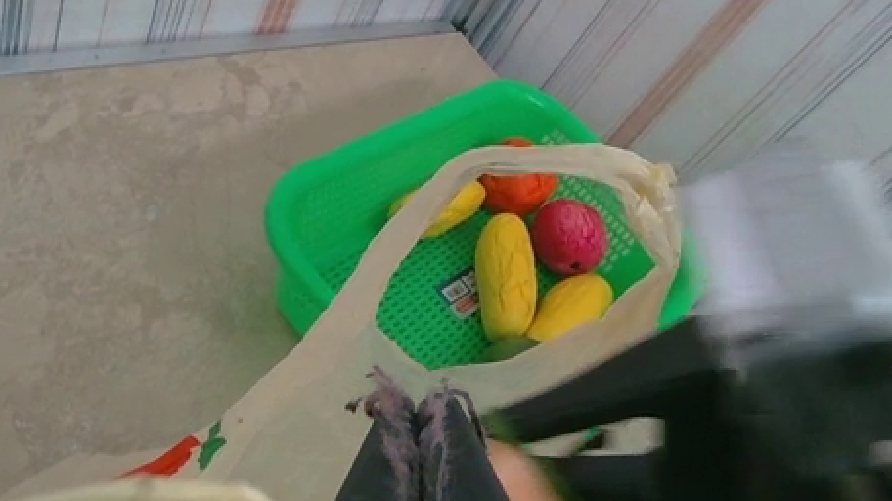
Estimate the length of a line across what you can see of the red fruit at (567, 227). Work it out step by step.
Actual span: about 6.7 cm
Edges: (561, 200), (579, 273)
Span in the image = sqrt((579 - 561)^2 + (273 - 200)^2) = 75 px
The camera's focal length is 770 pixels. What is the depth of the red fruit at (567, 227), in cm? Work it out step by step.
Depth = focal length * actual span / span in the image = 770 * 6.7 / 75 = 68.8 cm
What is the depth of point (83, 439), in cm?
44.8
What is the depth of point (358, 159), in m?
0.580
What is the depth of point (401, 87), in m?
0.824
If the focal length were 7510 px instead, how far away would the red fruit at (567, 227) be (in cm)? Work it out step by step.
Depth = focal length * actual span / span in the image = 7510 * 6.7 / 75 = 670.9 cm
